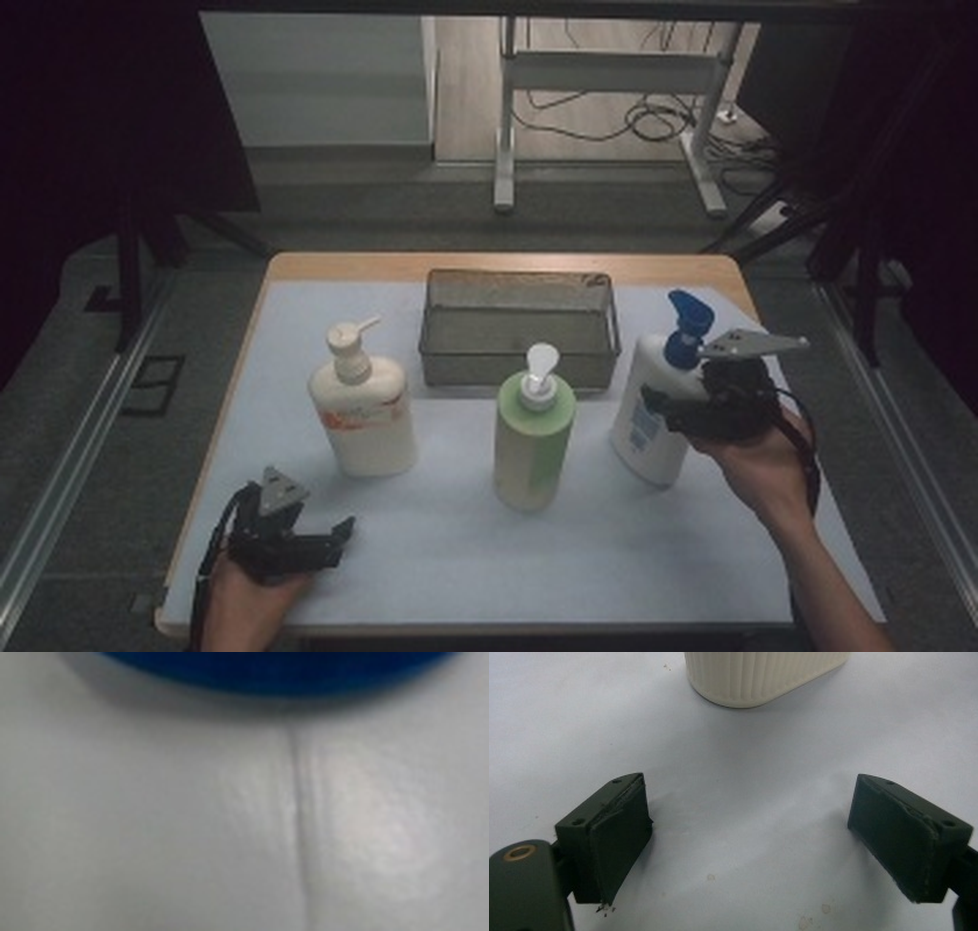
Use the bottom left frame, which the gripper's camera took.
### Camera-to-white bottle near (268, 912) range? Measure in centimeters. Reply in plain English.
Relative to the camera, the white bottle near (268, 912) sits at a depth of 6.3cm.

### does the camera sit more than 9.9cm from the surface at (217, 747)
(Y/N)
N.

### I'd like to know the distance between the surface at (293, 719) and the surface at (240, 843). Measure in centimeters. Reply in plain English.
Taking depth into account, the surface at (293, 719) and the surface at (240, 843) are 1.7cm apart.

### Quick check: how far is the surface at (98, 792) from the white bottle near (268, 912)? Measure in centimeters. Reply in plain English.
The white bottle near (268, 912) lies at a distance from the surface at (98, 792) of about 2.2cm.

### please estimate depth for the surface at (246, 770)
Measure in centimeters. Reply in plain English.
The picture puts the surface at (246, 770) at a depth of 6.9cm.

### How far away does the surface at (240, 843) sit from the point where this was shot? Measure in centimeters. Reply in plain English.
In this image, the depth of the surface at (240, 843) is roughly 6.6cm.

